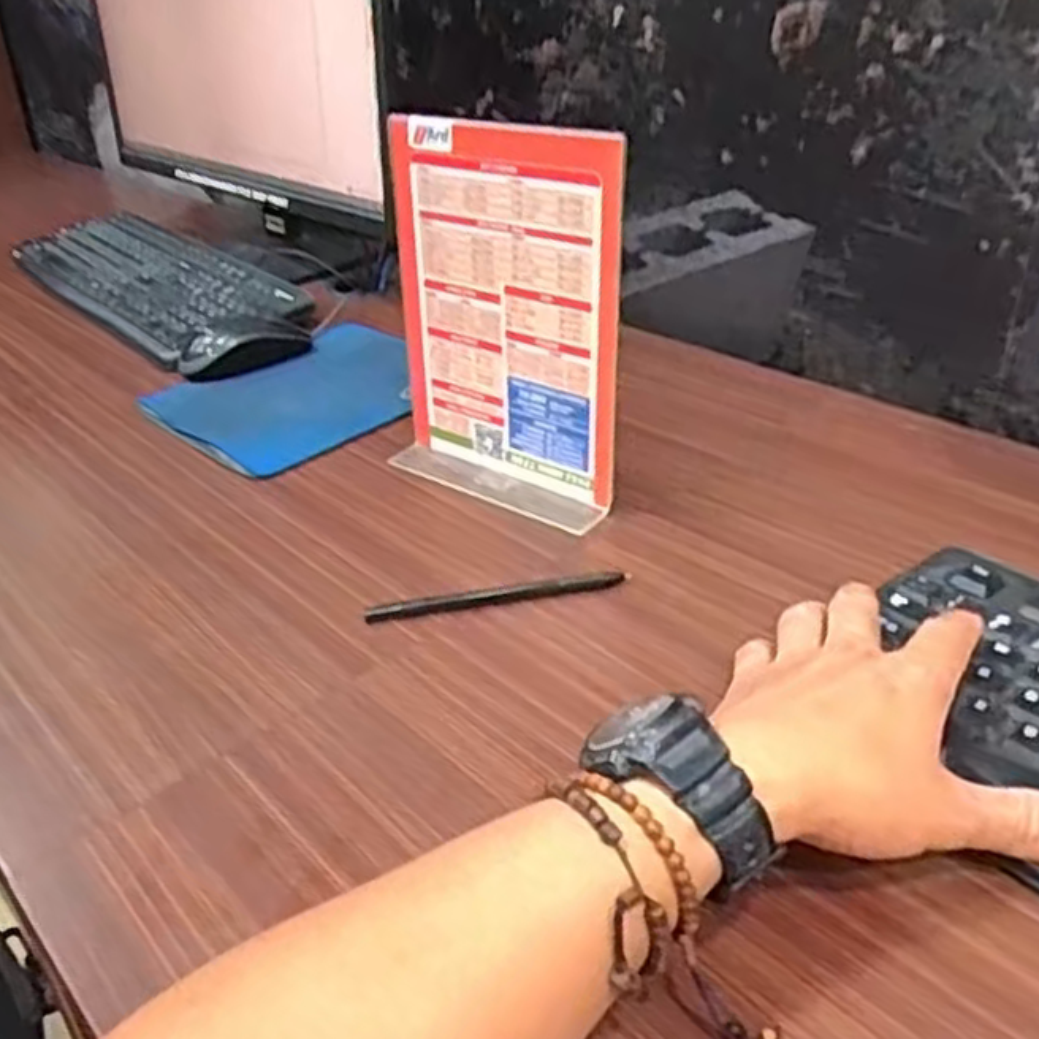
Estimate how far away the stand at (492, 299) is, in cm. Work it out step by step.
Edge pixels: (507, 124), (494, 505)
Physical size ~ 21.8 cm
Size in pixels = sqrt((507 - 494)**2 + (505 - 124)**2) = 381 px
Focal length ~ 1000 px
Depth = focal length * physical size / size in pixels = 1000 * 21.8 / 381 = 57.2 cm
